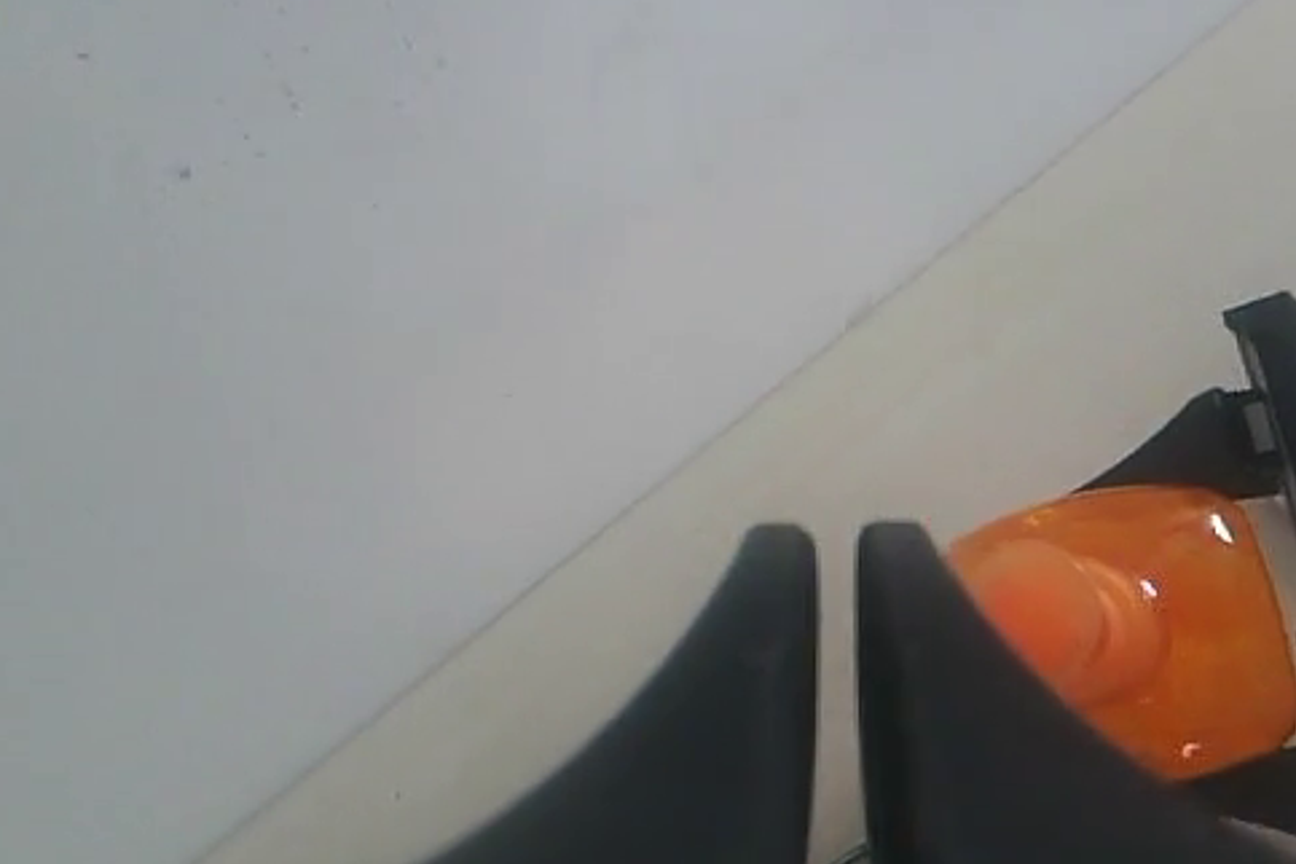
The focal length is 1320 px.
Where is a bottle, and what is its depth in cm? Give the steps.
Location: (1168, 621)
Opposite edges: (1084, 491), (1179, 776)
Size in pixels = √((1179 − 1084)² + (776 − 491)²) = 300 px
Real size ≈ 7.6 cm
Distance from the camera = focal length × real size / size in pixels = 1320 × 7.6 / 300 = 33.4 cm
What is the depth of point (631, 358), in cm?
60.9
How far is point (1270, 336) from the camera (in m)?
0.351
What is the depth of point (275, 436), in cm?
49.8
